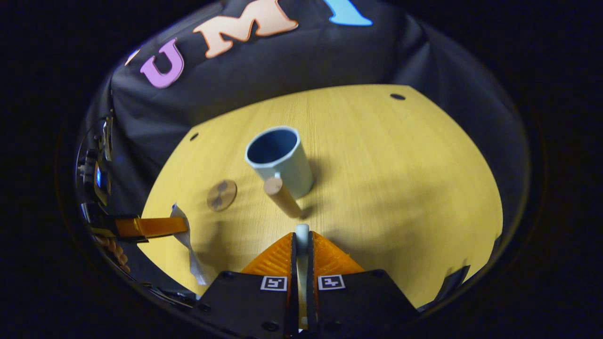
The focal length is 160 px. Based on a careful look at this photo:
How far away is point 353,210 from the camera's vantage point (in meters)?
0.182

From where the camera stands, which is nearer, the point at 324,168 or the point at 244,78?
the point at 324,168

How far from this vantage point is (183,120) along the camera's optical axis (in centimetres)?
52.1

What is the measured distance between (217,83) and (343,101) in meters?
0.516

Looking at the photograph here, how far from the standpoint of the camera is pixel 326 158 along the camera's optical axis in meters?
0.250

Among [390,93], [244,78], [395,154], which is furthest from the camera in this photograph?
[244,78]

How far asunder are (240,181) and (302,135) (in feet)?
0.533

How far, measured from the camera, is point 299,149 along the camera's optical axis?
0.164 meters

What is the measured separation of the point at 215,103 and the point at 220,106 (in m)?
0.030

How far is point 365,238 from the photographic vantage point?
154 mm

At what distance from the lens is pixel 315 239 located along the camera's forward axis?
0.400 ft

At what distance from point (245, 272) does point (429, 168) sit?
278 mm

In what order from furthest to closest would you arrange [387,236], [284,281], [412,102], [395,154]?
[412,102] > [395,154] > [387,236] > [284,281]

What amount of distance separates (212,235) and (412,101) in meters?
0.613

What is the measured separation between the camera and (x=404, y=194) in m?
0.173

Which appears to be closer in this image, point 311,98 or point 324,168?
point 324,168

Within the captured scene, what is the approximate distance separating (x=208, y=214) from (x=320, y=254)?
0.785ft

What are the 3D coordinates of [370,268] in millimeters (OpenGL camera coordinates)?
(80, -124, -128)

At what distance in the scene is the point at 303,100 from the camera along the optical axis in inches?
17.04

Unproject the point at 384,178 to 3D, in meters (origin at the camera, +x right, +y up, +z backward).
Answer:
(0.121, -0.008, -0.197)

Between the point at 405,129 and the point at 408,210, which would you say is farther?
the point at 405,129

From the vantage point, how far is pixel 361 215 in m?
0.175

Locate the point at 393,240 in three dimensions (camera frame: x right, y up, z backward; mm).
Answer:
(110, -92, -141)
